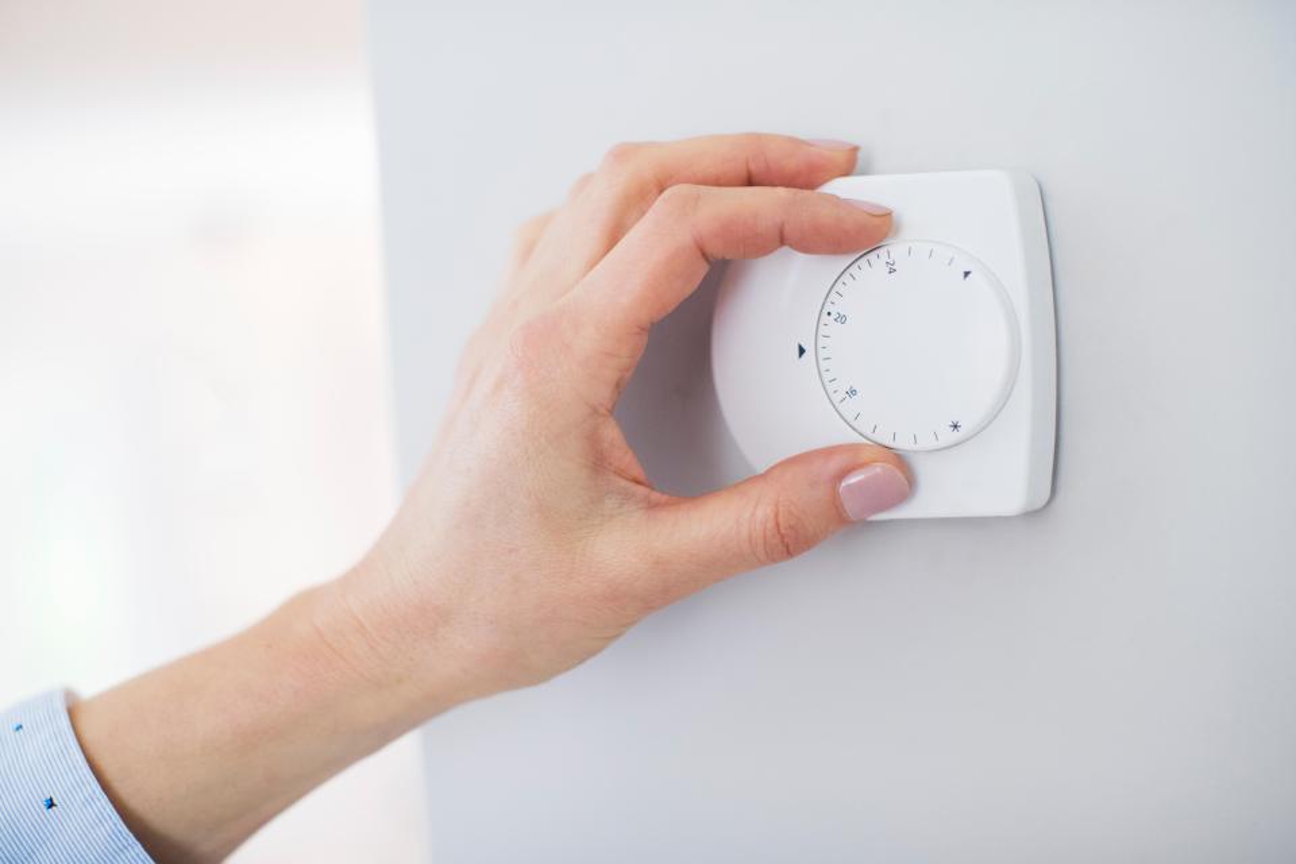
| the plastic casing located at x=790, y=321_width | 0.083 m |
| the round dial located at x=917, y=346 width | 0.050 m |
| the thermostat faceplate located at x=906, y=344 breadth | 0.081 m |
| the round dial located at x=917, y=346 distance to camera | 0.327 m |
